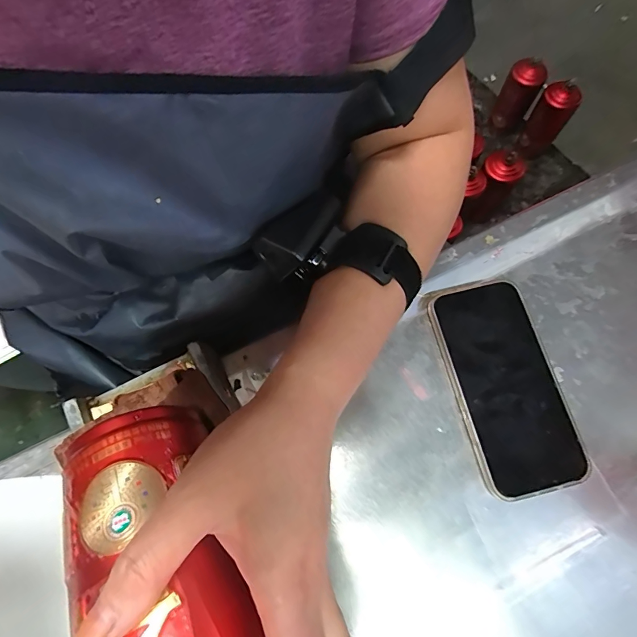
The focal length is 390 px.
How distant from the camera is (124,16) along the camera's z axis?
0.147m

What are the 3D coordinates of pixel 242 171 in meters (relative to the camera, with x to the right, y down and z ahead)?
(-0.043, -0.082, 0.217)

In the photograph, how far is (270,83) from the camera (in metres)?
0.188

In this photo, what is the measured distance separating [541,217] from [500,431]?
187 mm

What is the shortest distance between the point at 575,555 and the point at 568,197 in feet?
0.937

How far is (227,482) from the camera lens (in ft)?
0.538

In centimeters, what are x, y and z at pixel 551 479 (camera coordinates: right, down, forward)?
(16.5, 11.4, 27.6)

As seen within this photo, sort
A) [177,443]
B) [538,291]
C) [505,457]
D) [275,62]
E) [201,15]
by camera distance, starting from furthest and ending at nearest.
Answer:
[538,291] → [505,457] → [177,443] → [275,62] → [201,15]

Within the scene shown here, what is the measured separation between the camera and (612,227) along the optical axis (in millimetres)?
341

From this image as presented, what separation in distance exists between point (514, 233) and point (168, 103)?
0.284 m

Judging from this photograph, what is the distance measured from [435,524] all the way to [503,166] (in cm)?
75.6

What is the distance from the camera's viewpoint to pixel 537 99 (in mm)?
892

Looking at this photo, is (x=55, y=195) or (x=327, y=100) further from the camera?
(x=327, y=100)

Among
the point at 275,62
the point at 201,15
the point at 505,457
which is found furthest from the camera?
the point at 505,457

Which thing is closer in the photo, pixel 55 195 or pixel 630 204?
pixel 55 195

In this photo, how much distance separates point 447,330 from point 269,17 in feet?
0.750

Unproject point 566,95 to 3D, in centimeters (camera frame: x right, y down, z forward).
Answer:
(53.2, -48.0, 83.6)

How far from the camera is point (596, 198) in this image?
342 millimetres

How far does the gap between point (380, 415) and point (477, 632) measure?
154 millimetres

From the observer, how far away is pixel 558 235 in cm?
34.1

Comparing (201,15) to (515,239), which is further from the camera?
(515,239)

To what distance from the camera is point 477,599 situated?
0.266 metres

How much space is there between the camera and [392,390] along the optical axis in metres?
0.304
